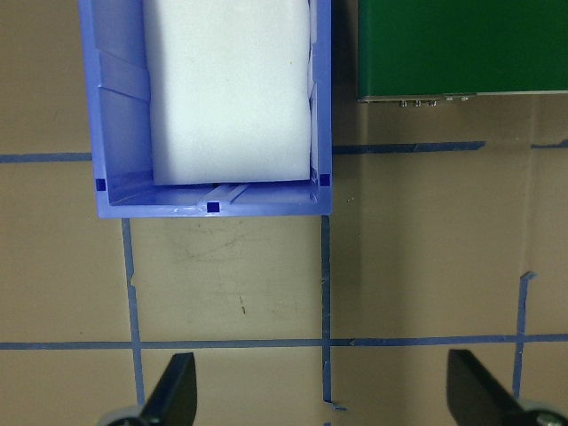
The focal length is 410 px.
Tell me the distance from the viewpoint to the surface at x=90, y=85. In meters, please.

About 0.342 m

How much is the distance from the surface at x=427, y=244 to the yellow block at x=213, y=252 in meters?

Not in the image

Can you tell how far the brown table at x=418, y=239 is from the camera in meters?

About 0.480 m

how far away is the blue bin at x=209, y=197 from the camera in this shot
In meters, please.

About 0.365 m

